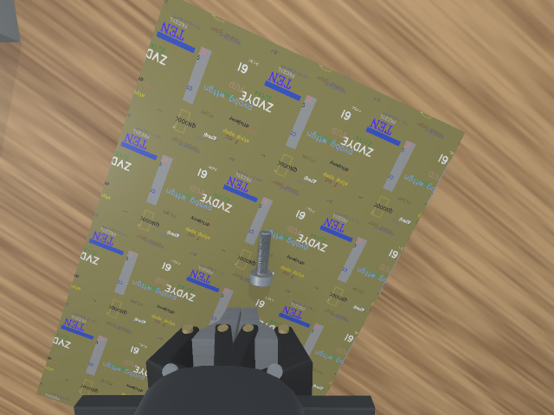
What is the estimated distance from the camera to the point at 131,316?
0.553ft

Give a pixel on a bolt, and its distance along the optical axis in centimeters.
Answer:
(261, 271), 15.6 centimeters

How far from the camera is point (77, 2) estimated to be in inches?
6.23

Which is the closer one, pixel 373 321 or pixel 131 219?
pixel 131 219

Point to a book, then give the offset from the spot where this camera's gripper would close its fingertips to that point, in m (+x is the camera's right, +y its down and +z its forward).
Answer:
(231,178), offset (-0.005, -0.076, -0.001)

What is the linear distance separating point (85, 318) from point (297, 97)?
163mm

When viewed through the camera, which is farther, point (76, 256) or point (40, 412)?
point (40, 412)

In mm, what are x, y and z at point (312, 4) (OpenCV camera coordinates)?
(19, -105, 159)

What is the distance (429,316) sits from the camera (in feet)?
0.635

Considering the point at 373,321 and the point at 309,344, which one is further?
the point at 373,321

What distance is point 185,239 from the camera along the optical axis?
0.161 meters

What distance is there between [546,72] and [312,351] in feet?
0.654

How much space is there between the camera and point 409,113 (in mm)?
149

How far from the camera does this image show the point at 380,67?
0.542ft

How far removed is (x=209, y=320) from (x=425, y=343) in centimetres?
13.7

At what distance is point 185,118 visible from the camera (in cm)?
14.9

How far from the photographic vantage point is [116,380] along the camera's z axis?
176 millimetres

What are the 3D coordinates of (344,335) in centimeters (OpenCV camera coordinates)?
(3.8, 7.2, 17.2)

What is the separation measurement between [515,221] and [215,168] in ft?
0.578
